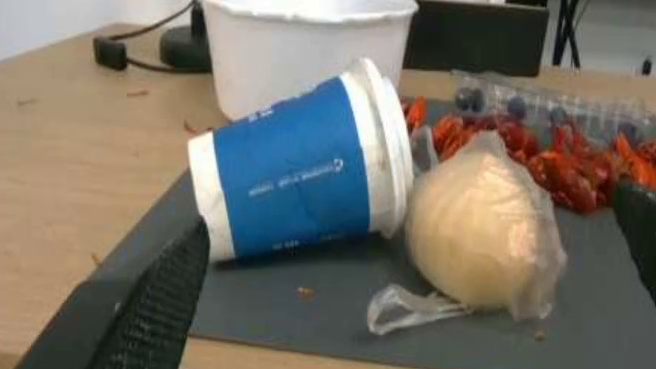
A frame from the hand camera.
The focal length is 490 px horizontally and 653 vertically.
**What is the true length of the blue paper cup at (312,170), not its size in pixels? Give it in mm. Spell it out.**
one hundred twenty-four millimetres

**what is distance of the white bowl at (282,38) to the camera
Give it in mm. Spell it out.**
four hundred fifteen millimetres

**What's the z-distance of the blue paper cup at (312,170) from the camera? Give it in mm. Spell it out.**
two hundred seventy-nine millimetres

